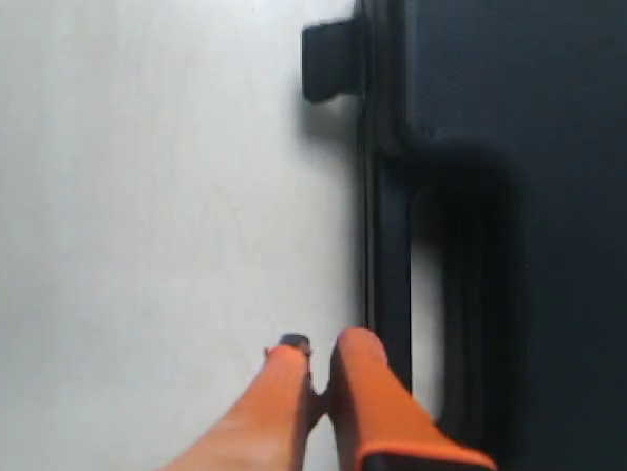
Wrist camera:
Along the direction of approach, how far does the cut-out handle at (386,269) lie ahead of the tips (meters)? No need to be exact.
about 0.06 m
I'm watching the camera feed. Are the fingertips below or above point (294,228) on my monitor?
below
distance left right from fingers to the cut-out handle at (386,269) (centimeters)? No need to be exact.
2 cm right
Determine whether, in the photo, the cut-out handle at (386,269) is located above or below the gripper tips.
above
